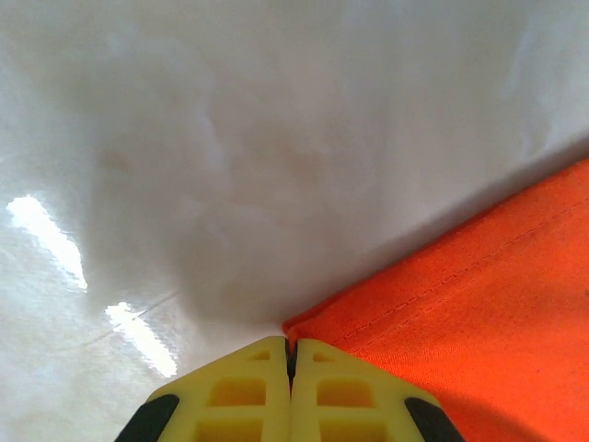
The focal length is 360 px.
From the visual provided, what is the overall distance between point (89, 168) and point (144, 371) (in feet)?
0.19

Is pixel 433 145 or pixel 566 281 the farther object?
pixel 566 281

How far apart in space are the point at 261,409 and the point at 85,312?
2.05 inches

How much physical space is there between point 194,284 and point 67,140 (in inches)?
1.67

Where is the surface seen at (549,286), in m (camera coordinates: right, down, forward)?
(0.088, 0.021, 0.120)

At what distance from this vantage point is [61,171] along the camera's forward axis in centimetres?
7.2

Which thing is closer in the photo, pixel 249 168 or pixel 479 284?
pixel 249 168

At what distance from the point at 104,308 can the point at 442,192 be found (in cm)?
9.2

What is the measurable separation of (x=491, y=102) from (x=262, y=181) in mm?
62

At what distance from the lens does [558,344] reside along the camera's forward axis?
0.428 ft

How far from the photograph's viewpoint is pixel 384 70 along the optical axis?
0.08 m

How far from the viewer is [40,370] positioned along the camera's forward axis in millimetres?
89

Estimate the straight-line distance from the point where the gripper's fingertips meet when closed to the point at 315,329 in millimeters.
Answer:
11

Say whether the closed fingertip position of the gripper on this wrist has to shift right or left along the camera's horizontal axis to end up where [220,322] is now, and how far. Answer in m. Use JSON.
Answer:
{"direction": "left", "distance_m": 0.019}

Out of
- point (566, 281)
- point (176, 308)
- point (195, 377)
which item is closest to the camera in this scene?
point (195, 377)

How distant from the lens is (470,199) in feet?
0.34

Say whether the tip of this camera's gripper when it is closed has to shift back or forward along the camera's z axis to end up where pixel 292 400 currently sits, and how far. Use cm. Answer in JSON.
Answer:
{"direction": "back", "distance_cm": 3.1}

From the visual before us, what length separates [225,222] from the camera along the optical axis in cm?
8.6

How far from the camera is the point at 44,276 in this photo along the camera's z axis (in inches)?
3.14

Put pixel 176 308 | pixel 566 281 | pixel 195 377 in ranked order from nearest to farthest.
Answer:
pixel 195 377 → pixel 176 308 → pixel 566 281

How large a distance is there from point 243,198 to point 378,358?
0.213ft

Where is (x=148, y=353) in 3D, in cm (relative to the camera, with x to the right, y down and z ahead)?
(-3.7, 3.4, 9.5)

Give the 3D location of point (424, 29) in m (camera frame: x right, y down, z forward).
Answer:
(0.030, -0.043, 0.080)

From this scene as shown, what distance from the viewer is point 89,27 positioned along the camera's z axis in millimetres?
64

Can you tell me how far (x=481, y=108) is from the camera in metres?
0.09

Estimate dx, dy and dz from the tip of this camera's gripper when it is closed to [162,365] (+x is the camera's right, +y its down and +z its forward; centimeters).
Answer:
(-3.5, 0.4, 0.4)

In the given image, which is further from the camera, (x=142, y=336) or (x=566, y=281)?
(x=566, y=281)
